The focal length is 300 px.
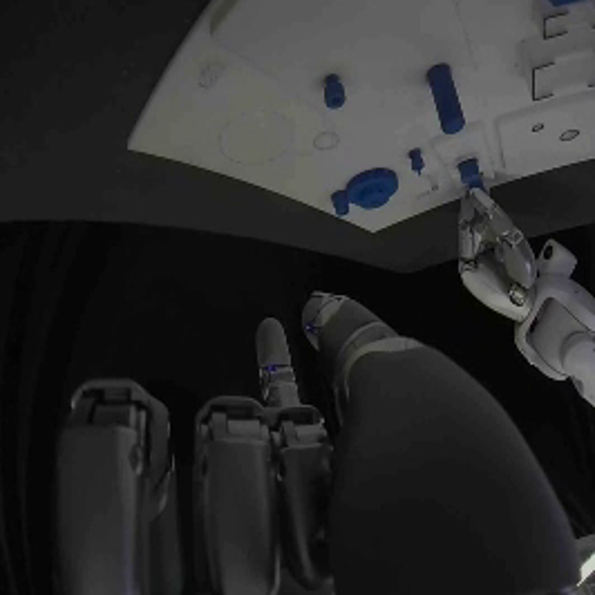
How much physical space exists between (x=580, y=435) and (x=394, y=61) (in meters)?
1.323

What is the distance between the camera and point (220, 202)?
337mm

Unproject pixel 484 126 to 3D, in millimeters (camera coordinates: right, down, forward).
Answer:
(172, -143, 246)

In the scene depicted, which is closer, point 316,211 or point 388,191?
point 388,191

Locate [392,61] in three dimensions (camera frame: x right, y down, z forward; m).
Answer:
(0.054, -0.123, 0.169)

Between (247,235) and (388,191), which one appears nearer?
(388,191)

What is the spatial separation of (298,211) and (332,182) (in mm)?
78

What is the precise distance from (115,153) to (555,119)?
0.389m

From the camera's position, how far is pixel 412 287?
42.13 inches

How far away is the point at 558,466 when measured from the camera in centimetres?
80.2

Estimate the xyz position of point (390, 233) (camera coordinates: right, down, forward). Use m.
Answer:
(0.170, -0.100, 0.549)

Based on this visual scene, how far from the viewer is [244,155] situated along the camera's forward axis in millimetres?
263

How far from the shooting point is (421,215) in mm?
474

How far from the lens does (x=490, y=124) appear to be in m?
0.242

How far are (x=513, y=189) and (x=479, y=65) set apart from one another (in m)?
0.282

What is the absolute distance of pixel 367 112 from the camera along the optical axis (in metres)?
0.216

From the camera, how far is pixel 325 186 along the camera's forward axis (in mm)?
342

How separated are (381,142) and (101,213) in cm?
28.3

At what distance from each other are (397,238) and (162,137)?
47.2cm

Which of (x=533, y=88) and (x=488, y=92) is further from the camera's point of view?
(x=488, y=92)

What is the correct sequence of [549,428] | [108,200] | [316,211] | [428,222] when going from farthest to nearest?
[549,428] → [428,222] → [316,211] → [108,200]

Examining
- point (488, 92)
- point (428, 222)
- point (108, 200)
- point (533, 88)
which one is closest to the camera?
point (533, 88)

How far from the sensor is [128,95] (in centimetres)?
17.7
